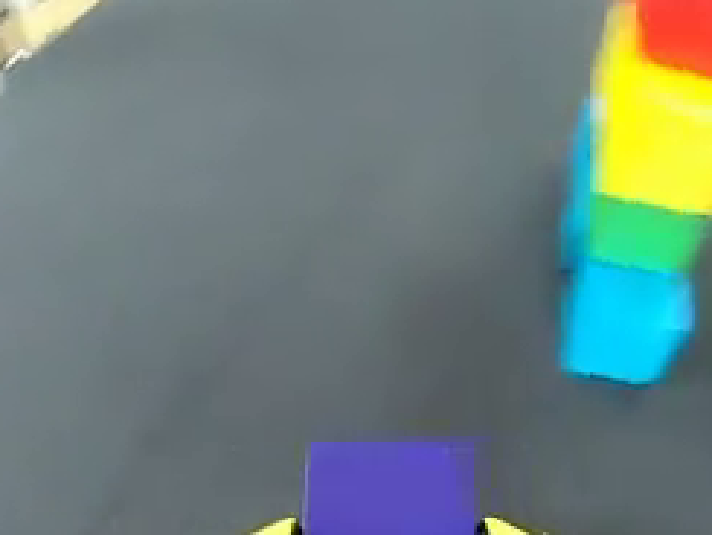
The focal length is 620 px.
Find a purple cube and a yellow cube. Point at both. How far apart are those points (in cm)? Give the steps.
Purple cube: pixel (387, 507), depth ≈ 10.2 cm
Yellow cube: pixel (678, 129), depth ≈ 13.1 cm
Gap in the image plane ≈ 10.1 cm
Depth gap = 13.1 - 10.2 = 2.9 cm
Total distance = √(gap in the image plane² + depth gap²) = √(10.1² + 2.9²) = 10.5 cm
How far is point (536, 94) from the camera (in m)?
0.28
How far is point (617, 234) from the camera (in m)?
0.16
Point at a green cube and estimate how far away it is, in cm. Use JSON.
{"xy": [634, 236], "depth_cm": 16.1}
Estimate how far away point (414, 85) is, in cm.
28.5
